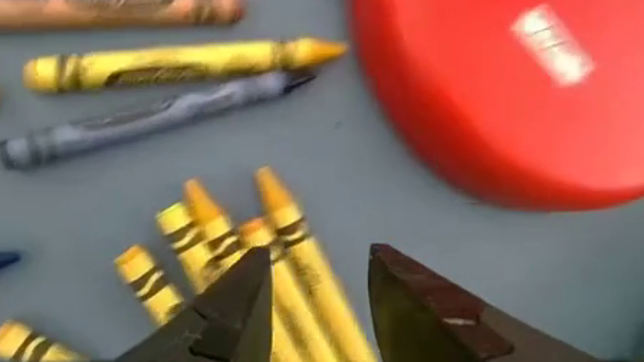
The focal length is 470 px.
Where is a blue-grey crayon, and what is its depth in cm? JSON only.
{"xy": [52, 144], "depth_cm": 12.4}
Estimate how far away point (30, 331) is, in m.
0.124
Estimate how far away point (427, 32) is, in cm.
13.2
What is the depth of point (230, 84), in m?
0.137
